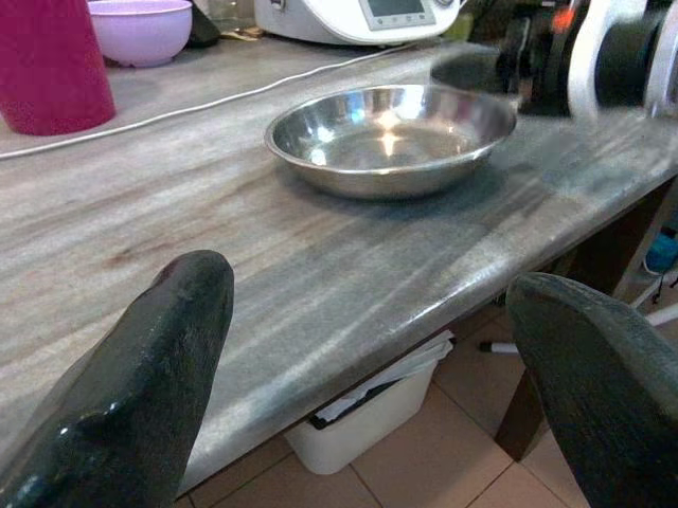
Let me check the distance from the spot at pixel (163, 446) to the bowl @ (391, 137). Answer in inches. Just the number.

11.5

Depth reading at the bowl @ (391, 137) in inches? Just the number.

12.8

How far would I have to move to get from the spot at pixel (179, 395) to the spot at pixel (275, 122) in a straight line in inches? Just the number.

10.2

